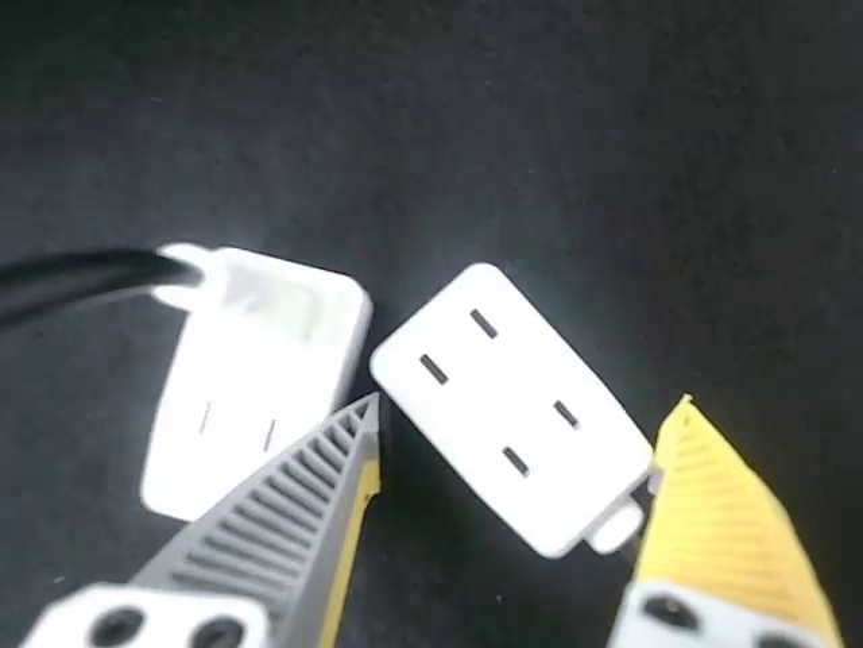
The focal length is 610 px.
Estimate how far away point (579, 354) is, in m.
0.12
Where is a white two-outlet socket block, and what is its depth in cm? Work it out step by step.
Pixel: (478, 370)
Opposite edges: (464, 477), (588, 367)
Apparent size = √((588 − 464)² + (477 − 367)²) = 166 px
True size ≈ 3.1 cm
Distance from the camera = focal length × true size ÷ apparent size = 610 × 3.1 ÷ 166 = 11.4 cm
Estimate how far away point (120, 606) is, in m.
0.07
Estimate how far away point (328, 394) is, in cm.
11.5
